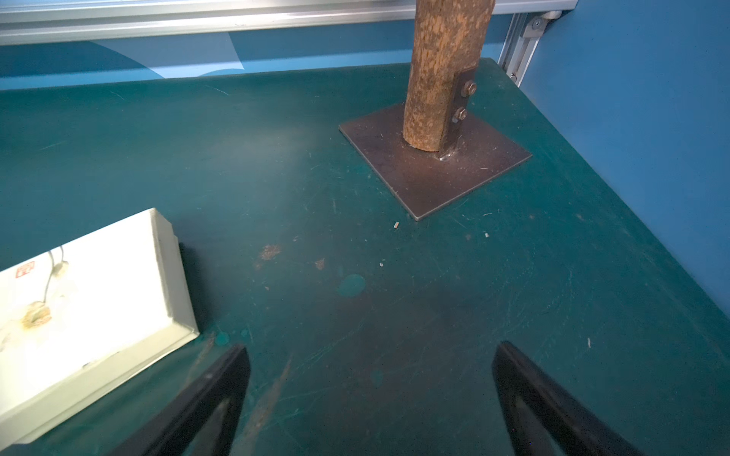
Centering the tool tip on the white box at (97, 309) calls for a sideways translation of 14.7 cm to the left.
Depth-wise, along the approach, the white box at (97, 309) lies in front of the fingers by 3.8 cm.
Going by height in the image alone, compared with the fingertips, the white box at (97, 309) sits higher.
